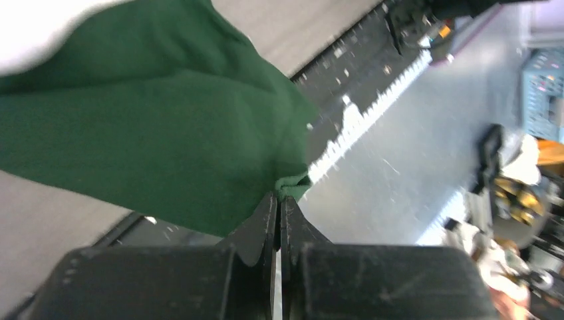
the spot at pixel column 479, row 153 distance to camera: 65.0 cm
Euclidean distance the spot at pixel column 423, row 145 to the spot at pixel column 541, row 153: 150.2 cm
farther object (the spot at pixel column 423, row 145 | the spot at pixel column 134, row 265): the spot at pixel column 423, row 145
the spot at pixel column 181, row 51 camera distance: 25.0 cm
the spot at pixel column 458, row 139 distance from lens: 58.2 cm
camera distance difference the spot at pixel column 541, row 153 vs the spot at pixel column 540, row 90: 85.9 cm
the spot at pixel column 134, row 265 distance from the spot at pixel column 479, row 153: 77.4 cm
